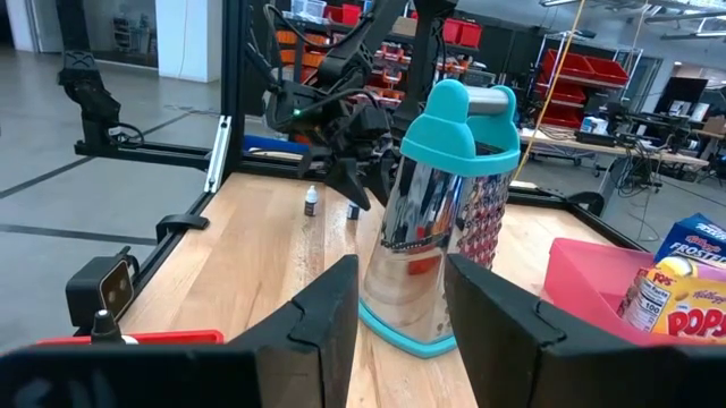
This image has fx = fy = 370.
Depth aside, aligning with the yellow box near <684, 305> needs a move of 271 millimetres right and 140 millimetres down.
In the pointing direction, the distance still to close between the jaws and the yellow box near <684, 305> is 175 millimetres.
